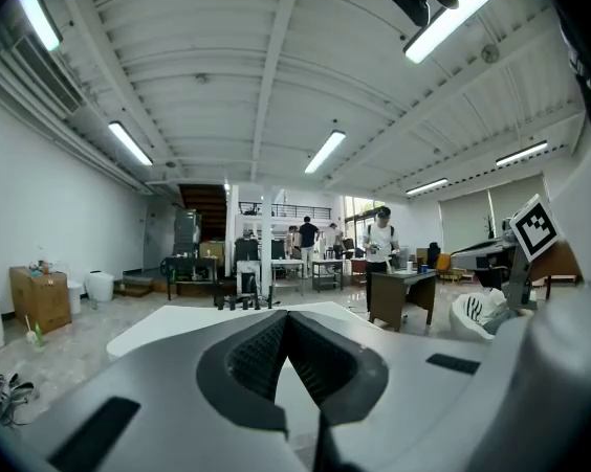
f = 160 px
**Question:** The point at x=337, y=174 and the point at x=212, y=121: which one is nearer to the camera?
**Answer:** point at x=212, y=121

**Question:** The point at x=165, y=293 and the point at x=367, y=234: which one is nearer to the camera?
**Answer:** point at x=367, y=234

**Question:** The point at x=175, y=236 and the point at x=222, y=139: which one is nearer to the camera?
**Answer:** point at x=222, y=139

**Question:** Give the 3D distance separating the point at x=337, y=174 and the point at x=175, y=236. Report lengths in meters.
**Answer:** 3.90

